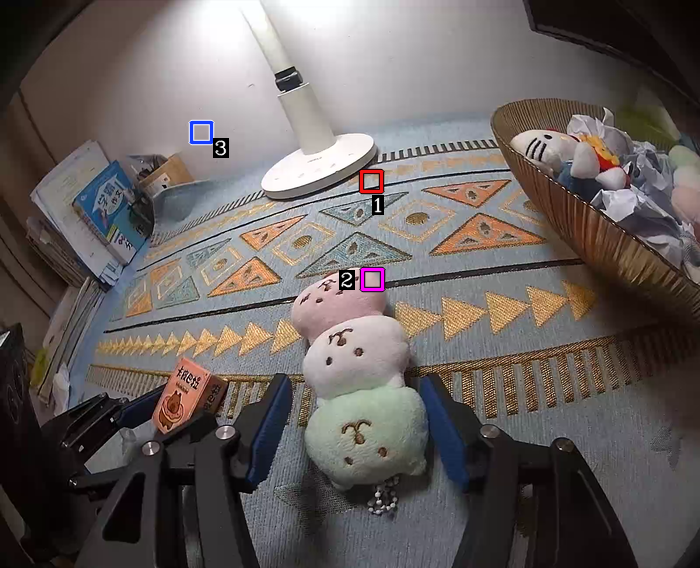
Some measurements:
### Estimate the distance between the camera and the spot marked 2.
Roughly 13.6 cm.

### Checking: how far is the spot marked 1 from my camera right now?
The depth is 25.1 cm.

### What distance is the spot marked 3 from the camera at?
It's roughly 33.9 cm from the lens.

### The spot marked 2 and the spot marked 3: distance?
Best guess: 45.2 cm.

